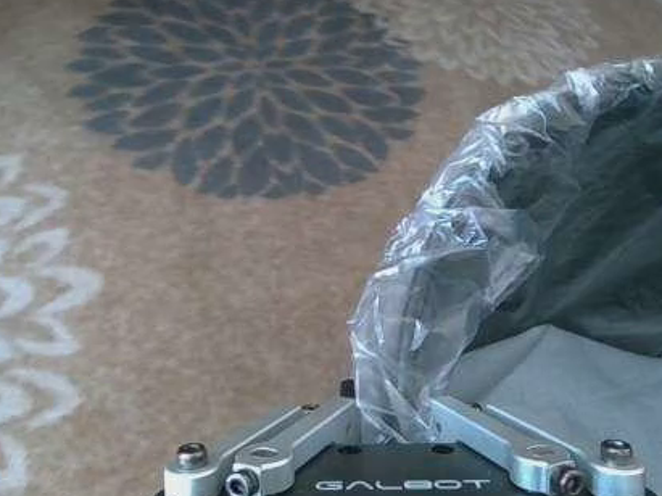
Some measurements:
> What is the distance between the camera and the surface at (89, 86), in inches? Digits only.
25.3
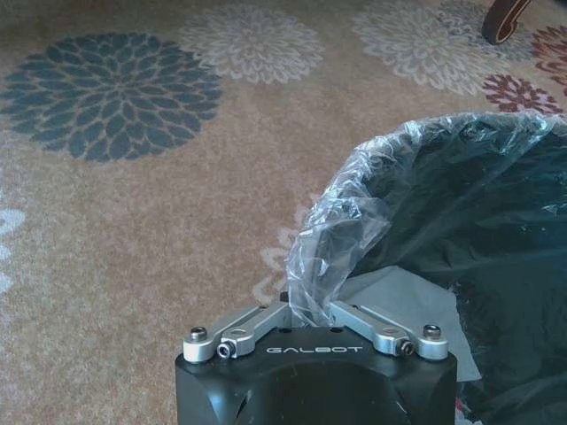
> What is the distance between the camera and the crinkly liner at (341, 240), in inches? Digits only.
6.6
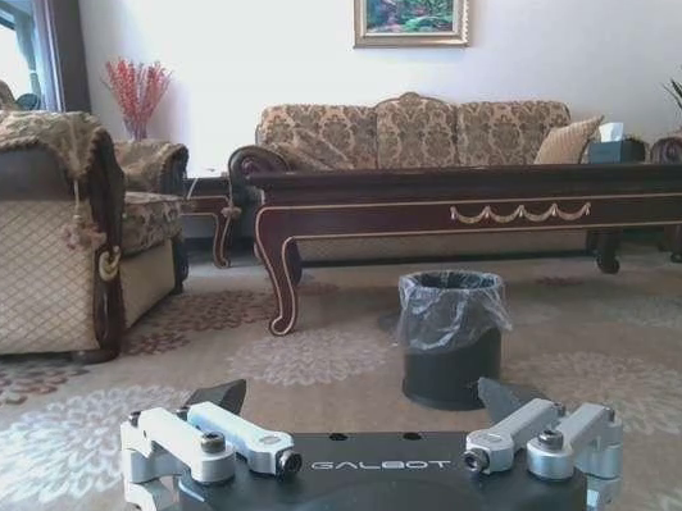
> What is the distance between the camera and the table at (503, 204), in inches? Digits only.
62.6
